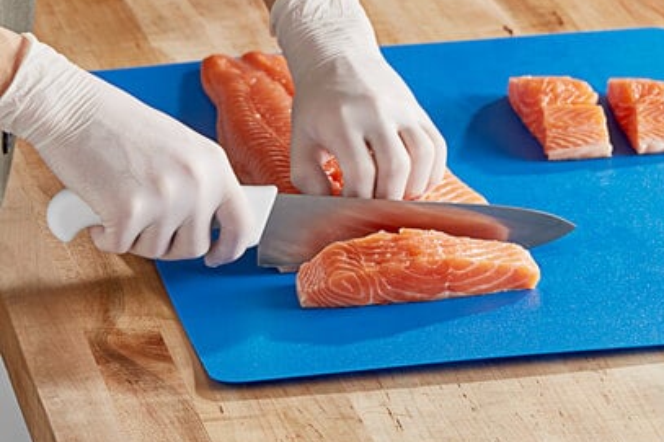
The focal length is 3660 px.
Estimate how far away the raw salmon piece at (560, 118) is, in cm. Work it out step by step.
Edge pixels: (513, 110), (604, 111)
Real span: about 6.5 cm
Apparent span = sqrt((604 - 513)^2 + (111 - 110)^2) = 91 px
Depth = focal length * real span / apparent span = 3660 * 6.5 / 91 = 261.4 cm
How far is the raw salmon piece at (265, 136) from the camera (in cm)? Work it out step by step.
Edge pixels: (201, 63), (484, 200)
Real span: about 22.3 cm
Apparent span = sqrt((484 - 201)^2 + (200 - 63)^2) = 314 px
Depth = focal length * real span / apparent span = 3660 * 22.3 / 314 = 259.9 cm
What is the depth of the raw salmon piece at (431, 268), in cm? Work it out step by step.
Edge pixels: (294, 279), (536, 262)
Real span: about 15.8 cm
Apparent span = sqrt((536 - 294)^2 + (279 - 262)^2) = 243 px
Depth = focal length * real span / apparent span = 3660 * 15.8 / 243 = 238.0 cm
